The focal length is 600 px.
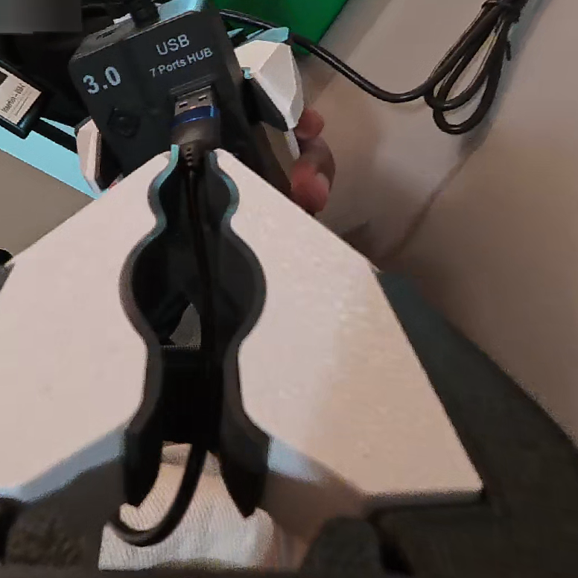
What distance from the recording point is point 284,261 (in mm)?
98

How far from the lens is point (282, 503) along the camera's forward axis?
0.255 feet

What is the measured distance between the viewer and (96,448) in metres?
0.07

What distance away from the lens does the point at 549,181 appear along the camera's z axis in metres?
0.23

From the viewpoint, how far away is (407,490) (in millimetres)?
70

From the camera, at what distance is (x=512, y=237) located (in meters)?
0.23

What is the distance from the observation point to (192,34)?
0.16m

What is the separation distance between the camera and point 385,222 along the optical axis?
303 millimetres
